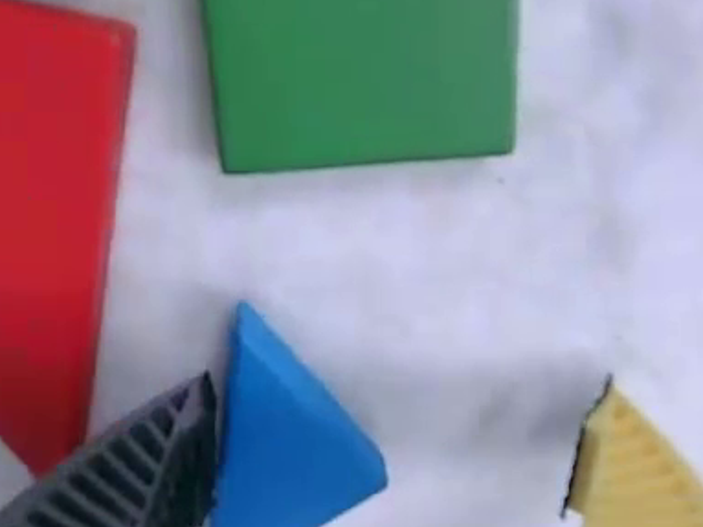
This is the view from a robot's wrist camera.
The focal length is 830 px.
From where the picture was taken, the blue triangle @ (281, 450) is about 115 millimetres away.
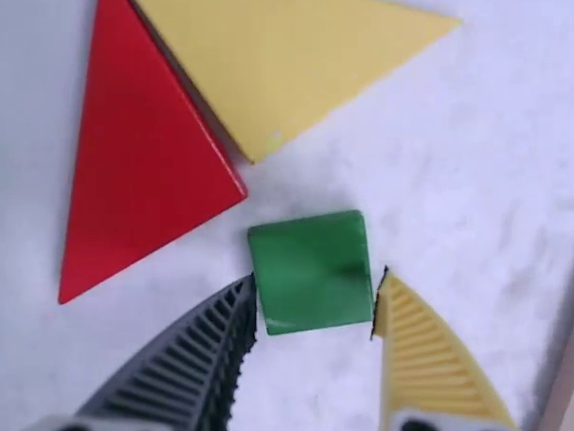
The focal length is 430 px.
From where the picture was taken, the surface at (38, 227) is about 134 millimetres away.
